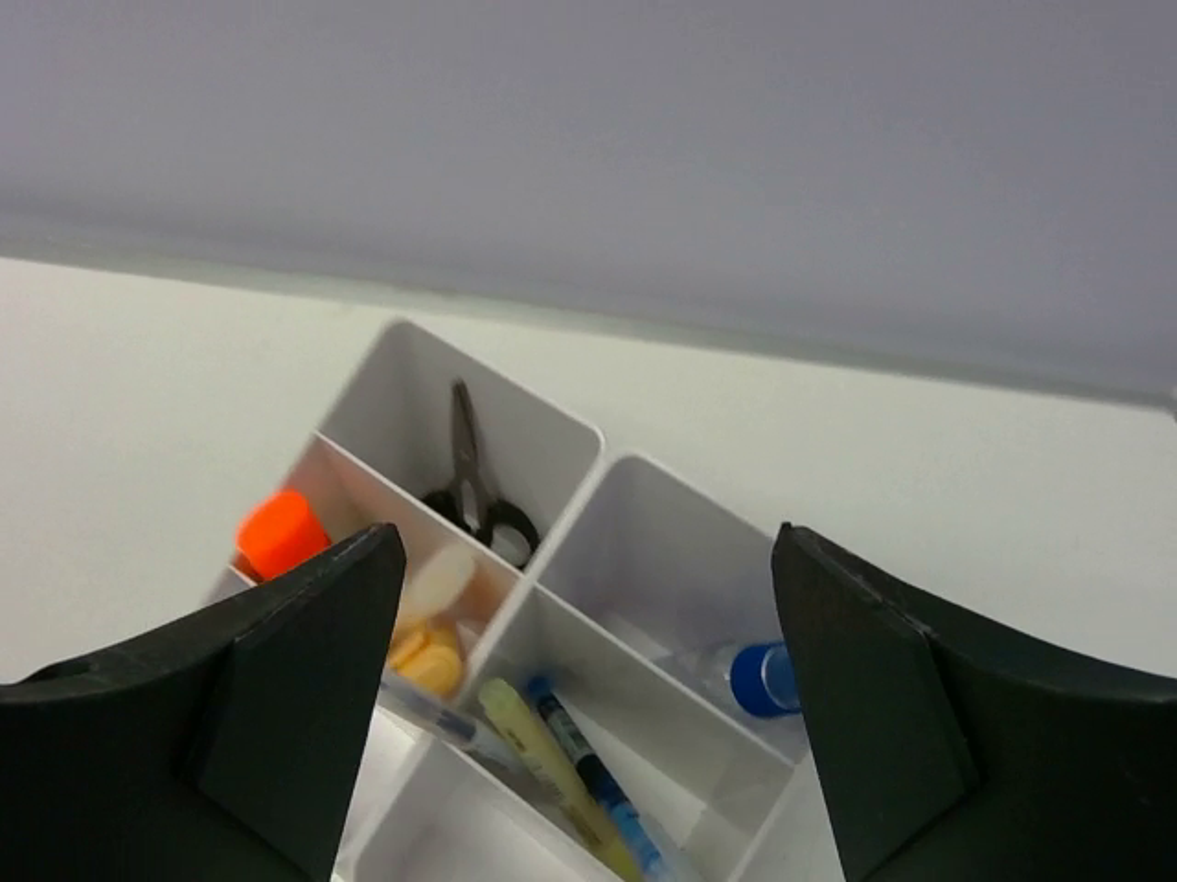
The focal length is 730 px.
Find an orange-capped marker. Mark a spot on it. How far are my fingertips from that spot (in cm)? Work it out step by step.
Where the fingertips would meet: pixel (582, 539), depth ≈ 14.9 cm
Orange-capped marker: pixel (280, 533), depth ≈ 23.9 cm
Ahead = object depth - fingertip depth = 23.9 - 14.9 = 9.0 cm
Right of the fingertips ≈ -10.0 cm
Down from the fingertips ≈ 1.1 cm
Straight-line distance = √(ahead² + right² + down²) = √(9.0² + (-10.0)² + 1.1²) = 13.5 cm
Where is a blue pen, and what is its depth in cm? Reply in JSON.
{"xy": [602, 785], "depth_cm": 24.3}
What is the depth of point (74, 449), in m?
0.374
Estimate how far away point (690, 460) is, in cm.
38.5
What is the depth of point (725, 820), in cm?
26.2
